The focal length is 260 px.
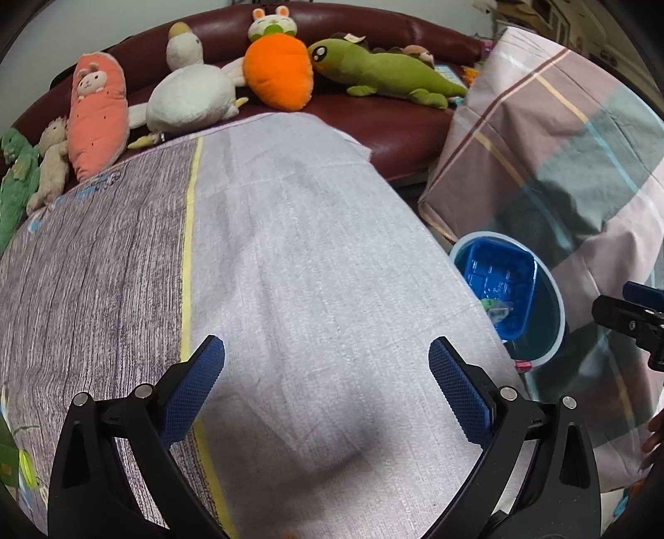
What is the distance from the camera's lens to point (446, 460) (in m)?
0.134

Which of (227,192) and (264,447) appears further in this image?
(227,192)

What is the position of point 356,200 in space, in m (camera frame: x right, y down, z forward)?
(0.037, -0.082, 0.295)

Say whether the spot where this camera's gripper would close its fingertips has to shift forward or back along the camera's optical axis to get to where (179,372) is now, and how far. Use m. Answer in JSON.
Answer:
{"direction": "back", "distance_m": 0.055}

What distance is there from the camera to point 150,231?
0.271 metres

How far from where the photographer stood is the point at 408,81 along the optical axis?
644 millimetres

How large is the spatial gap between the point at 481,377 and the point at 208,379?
0.349ft

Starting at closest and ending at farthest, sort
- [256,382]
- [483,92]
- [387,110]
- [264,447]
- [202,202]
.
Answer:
[264,447], [256,382], [202,202], [483,92], [387,110]

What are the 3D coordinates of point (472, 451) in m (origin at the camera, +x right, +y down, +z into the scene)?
(0.114, 0.142, 0.136)

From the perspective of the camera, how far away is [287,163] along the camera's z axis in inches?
13.59

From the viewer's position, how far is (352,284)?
228 mm

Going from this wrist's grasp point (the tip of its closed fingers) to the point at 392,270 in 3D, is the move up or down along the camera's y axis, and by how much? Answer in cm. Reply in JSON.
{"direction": "up", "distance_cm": 3.4}

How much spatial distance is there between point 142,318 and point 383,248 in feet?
0.832

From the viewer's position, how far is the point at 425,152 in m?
0.599

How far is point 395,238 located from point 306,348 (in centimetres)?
14.8

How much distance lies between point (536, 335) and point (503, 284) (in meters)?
0.117

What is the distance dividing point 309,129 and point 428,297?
14.36 inches

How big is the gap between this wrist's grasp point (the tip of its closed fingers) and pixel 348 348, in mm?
69

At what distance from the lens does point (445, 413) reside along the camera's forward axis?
6.19 inches

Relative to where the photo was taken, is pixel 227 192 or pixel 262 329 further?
pixel 227 192

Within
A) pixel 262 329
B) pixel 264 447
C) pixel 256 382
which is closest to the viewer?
pixel 264 447

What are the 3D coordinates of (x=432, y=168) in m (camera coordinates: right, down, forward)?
(0.290, -0.273, 0.611)

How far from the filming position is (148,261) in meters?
0.242

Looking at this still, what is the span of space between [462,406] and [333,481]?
119 mm

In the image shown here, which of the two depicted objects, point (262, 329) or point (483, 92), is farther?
point (483, 92)

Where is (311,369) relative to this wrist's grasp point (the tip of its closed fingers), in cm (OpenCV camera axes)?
(-1.0, 4.0, 5.0)

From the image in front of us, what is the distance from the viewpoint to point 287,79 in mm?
647
